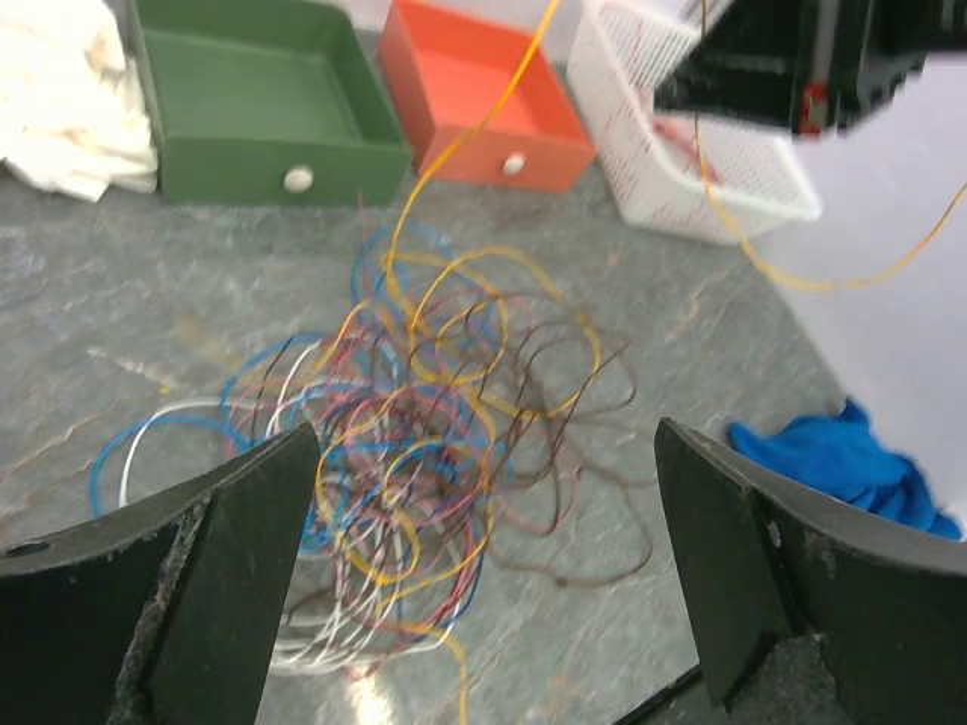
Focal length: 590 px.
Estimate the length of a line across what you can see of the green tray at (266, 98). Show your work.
Real size ≈ 19.3 cm
Edge pixels: (147, 102), (387, 102)
Apparent size = 387 − 147 = 240 px
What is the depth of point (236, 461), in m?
0.117
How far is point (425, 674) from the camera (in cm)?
35.3
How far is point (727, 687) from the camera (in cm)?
10.5
